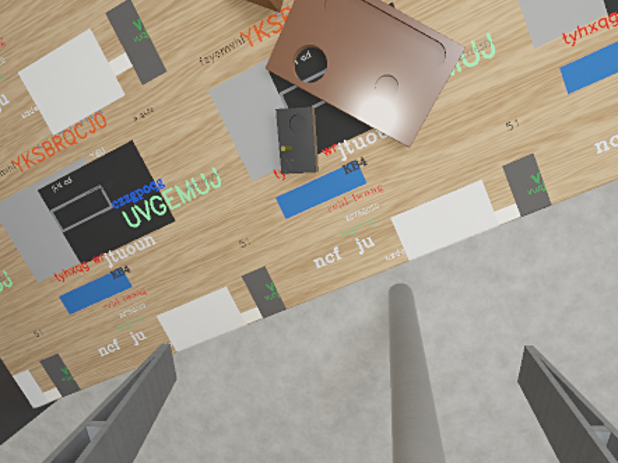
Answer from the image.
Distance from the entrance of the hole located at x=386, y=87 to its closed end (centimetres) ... 0.7
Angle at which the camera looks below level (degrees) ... 73
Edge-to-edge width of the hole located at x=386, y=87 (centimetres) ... 2.2
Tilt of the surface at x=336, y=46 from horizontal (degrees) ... 0
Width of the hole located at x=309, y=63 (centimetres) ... 3.3
